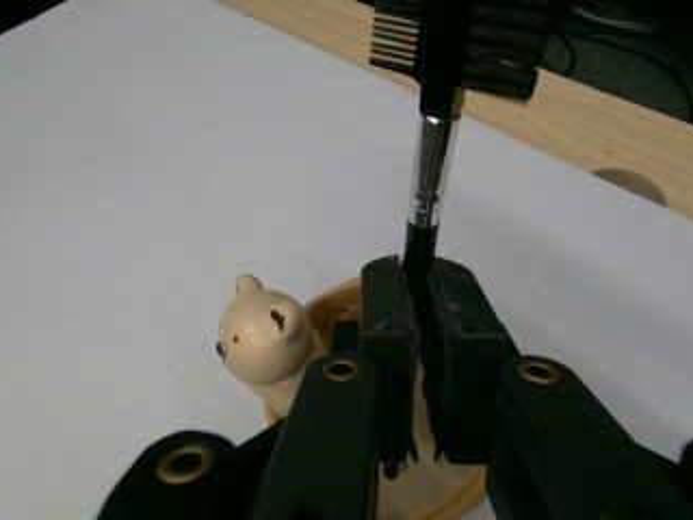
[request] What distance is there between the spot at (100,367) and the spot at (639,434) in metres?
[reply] 0.252 m
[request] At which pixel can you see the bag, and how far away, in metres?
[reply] I can't tell, because I don't see any bag.
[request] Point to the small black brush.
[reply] (427,204)
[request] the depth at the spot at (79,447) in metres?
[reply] 0.222 m
